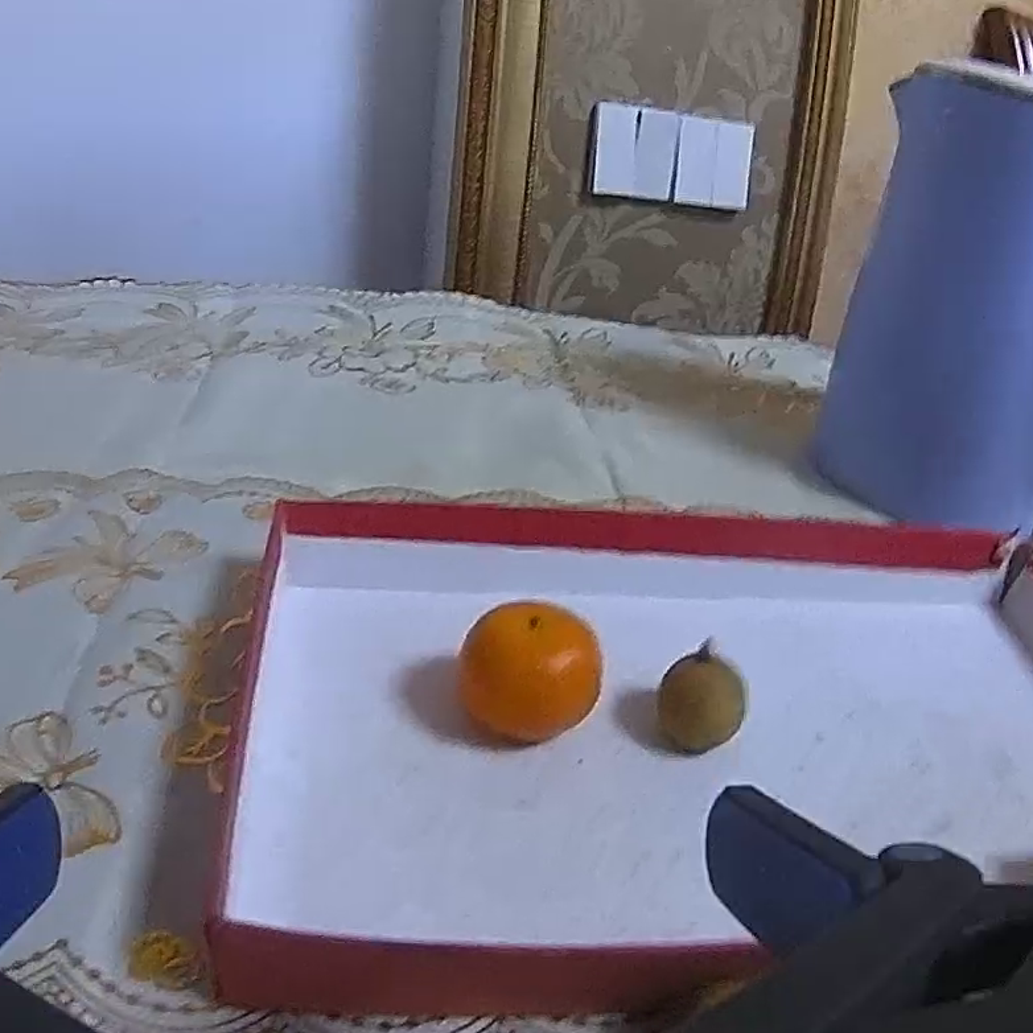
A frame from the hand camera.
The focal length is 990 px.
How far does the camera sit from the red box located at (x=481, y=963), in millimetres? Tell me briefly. Measured from the camera, the red box located at (x=481, y=963) is 196 millimetres away.
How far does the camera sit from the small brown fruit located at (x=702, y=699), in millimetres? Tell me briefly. Measured from the camera, the small brown fruit located at (x=702, y=699) is 289 millimetres away.
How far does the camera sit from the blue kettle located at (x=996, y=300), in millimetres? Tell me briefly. Measured from the camera, the blue kettle located at (x=996, y=300) is 388 millimetres away.
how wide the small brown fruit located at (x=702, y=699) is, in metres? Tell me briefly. The small brown fruit located at (x=702, y=699) has a width of 0.032 metres.
